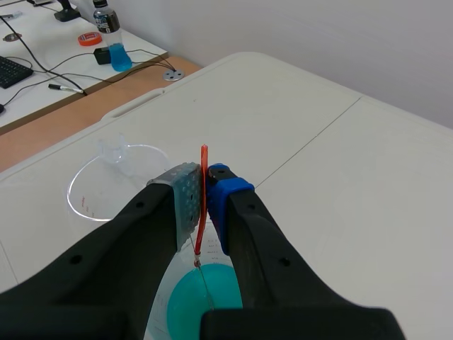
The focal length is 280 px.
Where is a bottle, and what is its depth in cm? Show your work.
Position in the image: (106, 18)
Edges: (102, 37), (120, 31)
Size in the image = sqrt((120 - 102)^2 + (37 - 31)^2) = 19 px
Physical size ≈ 5.9 cm
Depth = focal length * physical size / size in the image = 280 * 5.9 / 19 = 86.9 cm
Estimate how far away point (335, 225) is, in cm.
31.4
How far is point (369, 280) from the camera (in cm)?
27.3
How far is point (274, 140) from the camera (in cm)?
40.6
